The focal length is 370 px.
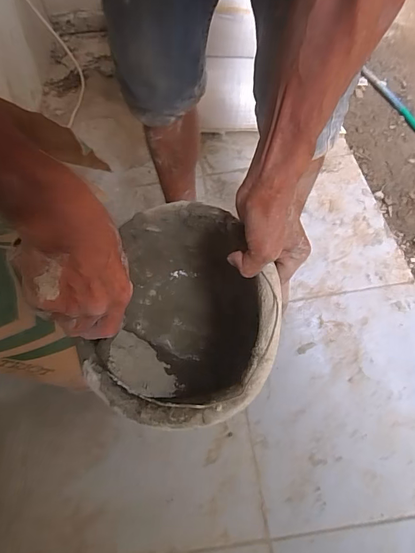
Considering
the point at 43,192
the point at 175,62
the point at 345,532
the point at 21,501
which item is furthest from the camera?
the point at 21,501

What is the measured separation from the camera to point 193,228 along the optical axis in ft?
1.556

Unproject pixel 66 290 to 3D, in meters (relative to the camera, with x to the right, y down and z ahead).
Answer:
(-0.109, 0.011, 0.290)

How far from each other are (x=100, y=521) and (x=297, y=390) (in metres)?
0.410

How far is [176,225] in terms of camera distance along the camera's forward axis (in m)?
0.481

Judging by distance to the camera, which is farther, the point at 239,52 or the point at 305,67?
the point at 239,52

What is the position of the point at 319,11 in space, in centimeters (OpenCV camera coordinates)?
(8.7, -20.6, 29.0)

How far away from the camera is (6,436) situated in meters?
0.716

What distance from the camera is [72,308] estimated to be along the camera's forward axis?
0.978ft

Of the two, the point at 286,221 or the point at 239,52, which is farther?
the point at 239,52

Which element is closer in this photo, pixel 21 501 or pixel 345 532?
pixel 345 532

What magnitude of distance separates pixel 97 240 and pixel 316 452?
0.568 m

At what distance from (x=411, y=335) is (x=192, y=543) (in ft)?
1.807

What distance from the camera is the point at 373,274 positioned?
81.9 centimetres

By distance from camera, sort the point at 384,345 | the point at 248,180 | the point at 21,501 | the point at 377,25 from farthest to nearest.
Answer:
1. the point at 384,345
2. the point at 21,501
3. the point at 248,180
4. the point at 377,25

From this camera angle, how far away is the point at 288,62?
1.041 feet

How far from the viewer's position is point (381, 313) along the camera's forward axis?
2.535ft

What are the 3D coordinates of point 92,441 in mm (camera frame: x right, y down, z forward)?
(-215, 309, 701)

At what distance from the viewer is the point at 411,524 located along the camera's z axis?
594 mm

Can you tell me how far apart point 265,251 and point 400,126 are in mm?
1035

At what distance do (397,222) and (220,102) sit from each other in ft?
1.833

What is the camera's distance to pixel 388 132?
3.713ft

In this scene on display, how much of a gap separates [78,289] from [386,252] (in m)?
0.756
